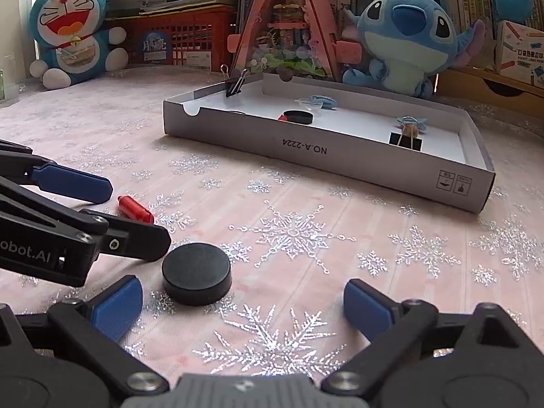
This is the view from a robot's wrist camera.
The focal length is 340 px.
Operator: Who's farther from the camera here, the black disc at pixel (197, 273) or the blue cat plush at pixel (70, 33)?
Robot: The blue cat plush.
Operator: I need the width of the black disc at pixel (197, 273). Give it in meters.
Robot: Probably around 0.032m.
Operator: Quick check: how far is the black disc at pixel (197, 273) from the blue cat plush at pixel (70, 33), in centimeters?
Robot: Looks like 67.1cm.
